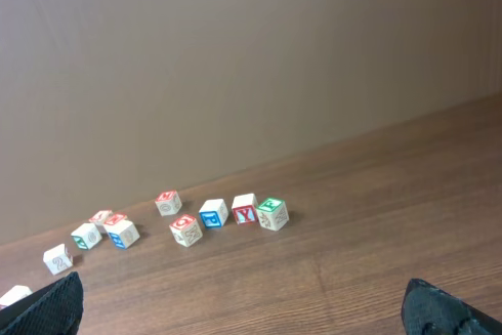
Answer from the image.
For alignment with the blue-print cube @ (x=212, y=212), is a rightward move of the end effector required? Return JSON.
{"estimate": false}
Distance of the red-faced cube @ (x=244, y=203) from the gripper fingertips (centimetres)? Roughly is fine. Return JSON.
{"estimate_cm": 37}
